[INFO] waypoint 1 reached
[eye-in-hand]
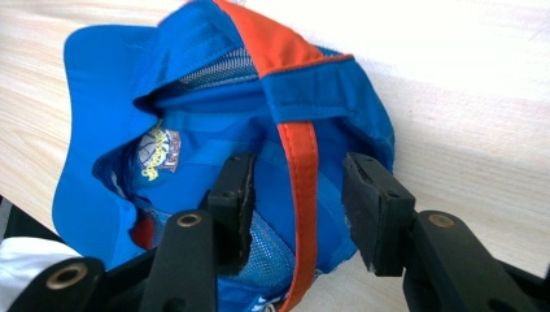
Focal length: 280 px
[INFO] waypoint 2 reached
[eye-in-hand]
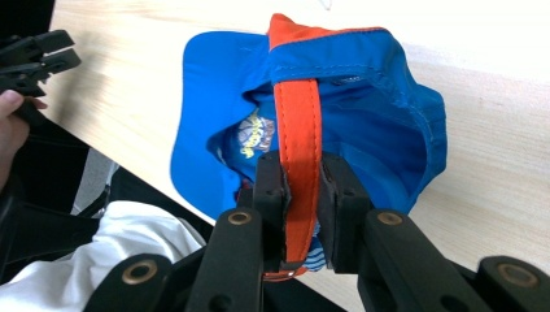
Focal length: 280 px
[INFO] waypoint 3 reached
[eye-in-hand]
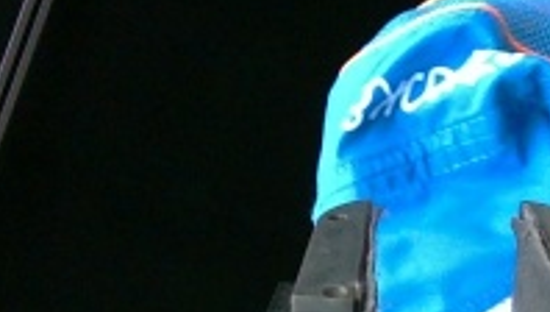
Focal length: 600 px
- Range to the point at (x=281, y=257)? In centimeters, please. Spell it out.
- One hundred twenty-five centimetres
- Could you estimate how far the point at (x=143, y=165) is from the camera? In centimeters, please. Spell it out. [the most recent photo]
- One hundred sixteen centimetres
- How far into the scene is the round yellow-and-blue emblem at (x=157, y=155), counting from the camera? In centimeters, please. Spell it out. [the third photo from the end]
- Twenty-one centimetres
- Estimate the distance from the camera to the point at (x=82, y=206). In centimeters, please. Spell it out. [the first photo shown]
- Twenty-two centimetres
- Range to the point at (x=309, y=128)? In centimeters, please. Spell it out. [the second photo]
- Nine centimetres
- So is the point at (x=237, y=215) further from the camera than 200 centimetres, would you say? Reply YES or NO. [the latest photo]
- NO
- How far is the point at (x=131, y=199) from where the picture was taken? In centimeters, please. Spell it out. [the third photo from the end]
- Twenty-one centimetres
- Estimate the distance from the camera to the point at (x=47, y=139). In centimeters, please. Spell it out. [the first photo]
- Twenty-eight centimetres
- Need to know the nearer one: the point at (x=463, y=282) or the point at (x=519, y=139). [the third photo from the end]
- The point at (x=463, y=282)
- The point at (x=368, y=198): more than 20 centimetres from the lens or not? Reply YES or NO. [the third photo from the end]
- NO
